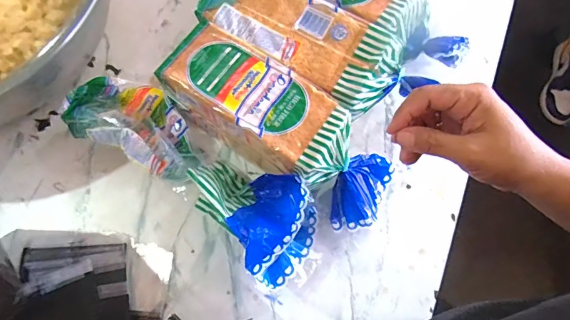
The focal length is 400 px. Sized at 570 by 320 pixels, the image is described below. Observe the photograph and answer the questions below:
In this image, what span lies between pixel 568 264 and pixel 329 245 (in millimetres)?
304

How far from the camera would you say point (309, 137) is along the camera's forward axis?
501 mm

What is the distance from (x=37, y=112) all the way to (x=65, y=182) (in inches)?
5.25

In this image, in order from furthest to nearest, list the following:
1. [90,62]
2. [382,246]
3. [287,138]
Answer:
[90,62]
[382,246]
[287,138]

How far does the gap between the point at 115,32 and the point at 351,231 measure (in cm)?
52.1

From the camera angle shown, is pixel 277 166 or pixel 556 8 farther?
pixel 556 8

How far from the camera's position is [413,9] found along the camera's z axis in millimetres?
587

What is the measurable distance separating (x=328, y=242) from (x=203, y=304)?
188mm

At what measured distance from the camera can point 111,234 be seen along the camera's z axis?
1.826 ft

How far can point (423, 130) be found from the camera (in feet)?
1.021

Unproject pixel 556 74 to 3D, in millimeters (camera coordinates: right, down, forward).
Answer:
(795, -251, 1158)

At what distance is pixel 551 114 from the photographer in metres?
1.153

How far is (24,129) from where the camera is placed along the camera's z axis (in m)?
0.627

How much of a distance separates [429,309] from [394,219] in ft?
0.416

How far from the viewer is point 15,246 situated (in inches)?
21.46

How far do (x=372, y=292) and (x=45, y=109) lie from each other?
1.882 ft

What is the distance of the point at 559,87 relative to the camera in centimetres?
114.5

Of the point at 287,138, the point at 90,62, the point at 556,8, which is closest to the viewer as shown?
the point at 287,138

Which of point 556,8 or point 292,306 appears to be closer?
point 292,306

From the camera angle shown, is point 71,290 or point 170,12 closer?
point 71,290

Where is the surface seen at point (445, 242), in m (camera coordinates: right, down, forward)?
(0.226, 0.117, 0.557)

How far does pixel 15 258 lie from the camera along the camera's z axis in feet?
1.752

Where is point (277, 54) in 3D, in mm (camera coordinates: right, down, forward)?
(-10, -147, 550)
